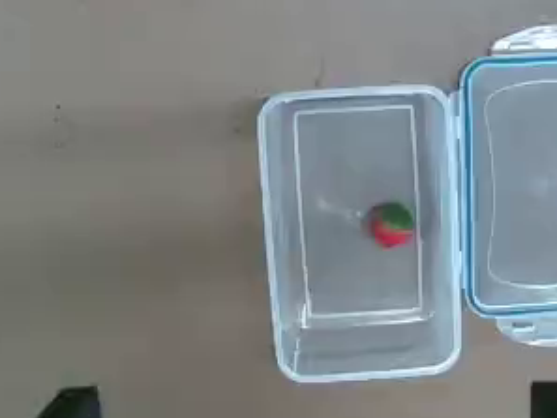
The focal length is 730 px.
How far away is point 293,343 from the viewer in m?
0.56

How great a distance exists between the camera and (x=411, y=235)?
0.55 m

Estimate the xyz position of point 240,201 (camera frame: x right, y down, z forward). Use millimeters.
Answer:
(-27, -7, 560)

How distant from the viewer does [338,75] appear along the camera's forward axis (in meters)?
0.53

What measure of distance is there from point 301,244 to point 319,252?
1.6 cm

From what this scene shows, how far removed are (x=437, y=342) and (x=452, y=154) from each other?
0.484 ft

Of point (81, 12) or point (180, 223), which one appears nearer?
point (81, 12)

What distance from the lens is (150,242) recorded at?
57.4 centimetres

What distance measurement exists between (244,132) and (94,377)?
23.0 cm

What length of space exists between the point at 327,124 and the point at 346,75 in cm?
3.9

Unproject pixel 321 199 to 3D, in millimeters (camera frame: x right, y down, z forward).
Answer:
(34, -8, 555)

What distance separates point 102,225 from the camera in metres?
0.57

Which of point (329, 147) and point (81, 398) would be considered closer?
point (81, 398)

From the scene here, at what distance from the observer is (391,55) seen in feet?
1.72

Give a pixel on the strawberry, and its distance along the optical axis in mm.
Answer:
(389, 223), 539 mm

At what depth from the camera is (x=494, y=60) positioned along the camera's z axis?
511 mm

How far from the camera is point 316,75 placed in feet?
1.74

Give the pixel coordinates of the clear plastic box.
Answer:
(362,321)
